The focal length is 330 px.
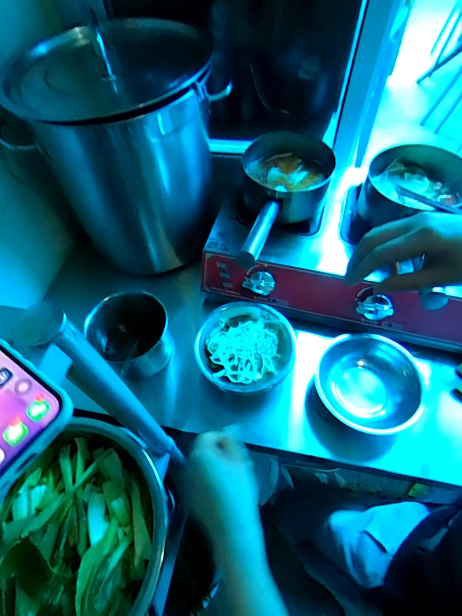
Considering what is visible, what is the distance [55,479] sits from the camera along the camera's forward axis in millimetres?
438

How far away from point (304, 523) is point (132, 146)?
47.18 inches

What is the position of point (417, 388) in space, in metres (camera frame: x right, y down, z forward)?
(0.323, 0.141, 0.578)

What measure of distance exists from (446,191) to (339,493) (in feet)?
3.19

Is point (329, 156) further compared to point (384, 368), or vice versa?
point (329, 156)

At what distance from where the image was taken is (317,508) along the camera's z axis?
109.7 cm

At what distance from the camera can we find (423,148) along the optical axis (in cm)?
69.1

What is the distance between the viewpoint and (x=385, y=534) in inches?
16.38

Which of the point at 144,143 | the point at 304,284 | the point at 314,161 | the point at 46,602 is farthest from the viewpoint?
the point at 314,161

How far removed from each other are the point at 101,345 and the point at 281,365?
1.164ft

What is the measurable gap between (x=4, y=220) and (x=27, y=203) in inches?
2.33

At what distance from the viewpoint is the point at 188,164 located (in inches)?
27.05

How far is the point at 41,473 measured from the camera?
44.2 cm

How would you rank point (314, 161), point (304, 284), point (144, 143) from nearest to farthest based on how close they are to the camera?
point (144, 143) < point (304, 284) < point (314, 161)

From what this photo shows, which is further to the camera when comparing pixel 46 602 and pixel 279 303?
pixel 279 303

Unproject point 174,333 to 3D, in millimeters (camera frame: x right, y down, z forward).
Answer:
(-129, 58, 735)

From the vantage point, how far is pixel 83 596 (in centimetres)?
33.2

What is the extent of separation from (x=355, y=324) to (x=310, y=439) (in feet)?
0.81

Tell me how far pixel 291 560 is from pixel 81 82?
4.544 feet

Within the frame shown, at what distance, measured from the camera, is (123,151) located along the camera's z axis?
0.59 metres

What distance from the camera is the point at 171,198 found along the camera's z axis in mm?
712

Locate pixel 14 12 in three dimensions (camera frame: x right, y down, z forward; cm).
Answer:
(-38.7, -52.4, 60.2)
